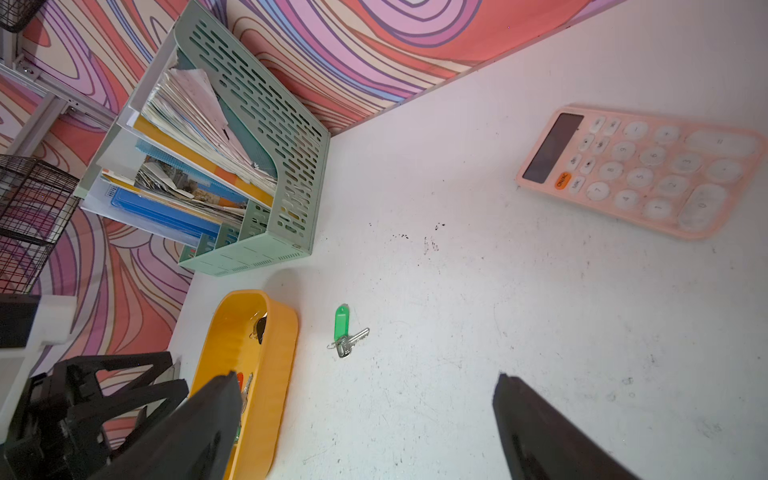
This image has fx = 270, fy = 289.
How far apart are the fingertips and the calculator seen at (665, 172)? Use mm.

about 280 mm

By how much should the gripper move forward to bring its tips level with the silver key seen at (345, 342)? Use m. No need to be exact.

about 0.20 m

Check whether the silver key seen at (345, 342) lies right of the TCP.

no

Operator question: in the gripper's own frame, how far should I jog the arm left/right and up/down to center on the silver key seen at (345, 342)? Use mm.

left 36 mm and down 184 mm

